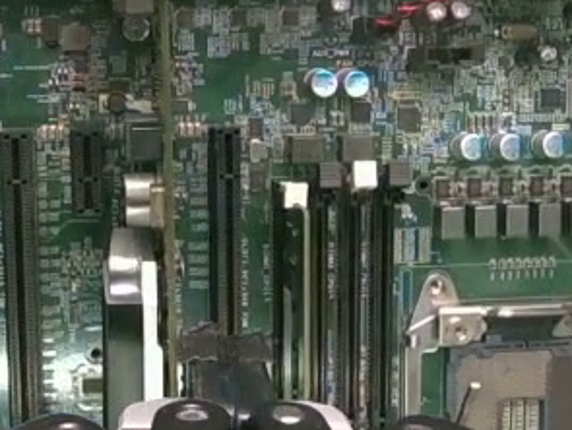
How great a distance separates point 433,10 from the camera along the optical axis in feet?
0.737

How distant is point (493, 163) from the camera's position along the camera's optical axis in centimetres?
24.9

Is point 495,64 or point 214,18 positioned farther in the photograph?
point 495,64

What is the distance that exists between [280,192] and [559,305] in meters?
0.098

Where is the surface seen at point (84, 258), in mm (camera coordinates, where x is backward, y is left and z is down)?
(-228, 61, 13)

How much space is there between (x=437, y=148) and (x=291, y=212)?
0.054 m

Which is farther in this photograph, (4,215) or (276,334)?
(276,334)

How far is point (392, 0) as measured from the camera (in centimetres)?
23.3

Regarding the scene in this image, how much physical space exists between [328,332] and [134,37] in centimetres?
10.8

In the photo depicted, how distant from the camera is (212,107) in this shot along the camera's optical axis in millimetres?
228

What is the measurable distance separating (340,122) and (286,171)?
22 millimetres

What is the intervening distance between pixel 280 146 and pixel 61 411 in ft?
0.347

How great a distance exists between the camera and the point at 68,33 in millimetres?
214

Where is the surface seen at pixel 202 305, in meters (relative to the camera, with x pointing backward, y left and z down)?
(-0.236, 0.026, 0.027)

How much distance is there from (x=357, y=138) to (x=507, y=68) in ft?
0.173

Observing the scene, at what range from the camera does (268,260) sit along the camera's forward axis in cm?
23.9

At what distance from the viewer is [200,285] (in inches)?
9.26

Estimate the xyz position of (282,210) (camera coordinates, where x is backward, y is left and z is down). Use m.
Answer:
(-0.228, 0.002, -0.002)

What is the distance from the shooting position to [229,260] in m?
0.233

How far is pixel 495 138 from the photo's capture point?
0.801 ft
